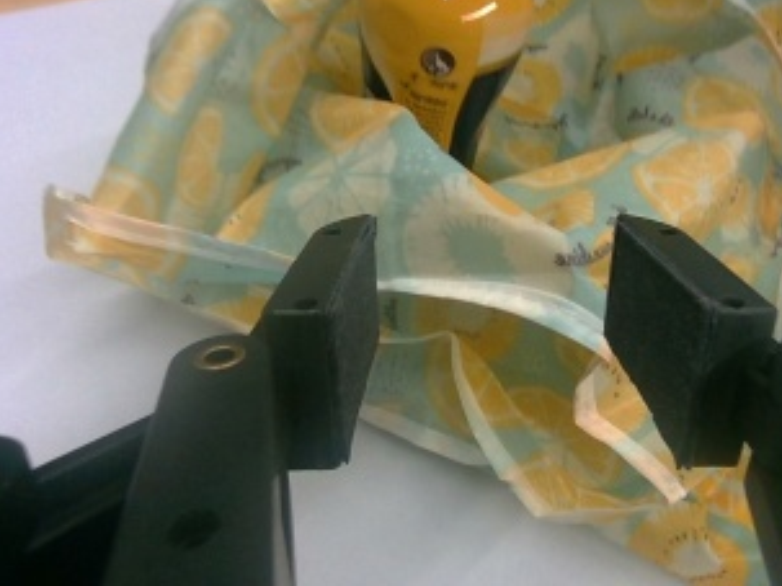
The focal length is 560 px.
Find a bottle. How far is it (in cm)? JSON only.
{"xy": [445, 14], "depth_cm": 17.4}
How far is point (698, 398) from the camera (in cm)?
8.0
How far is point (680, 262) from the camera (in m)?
0.09
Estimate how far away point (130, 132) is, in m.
0.18
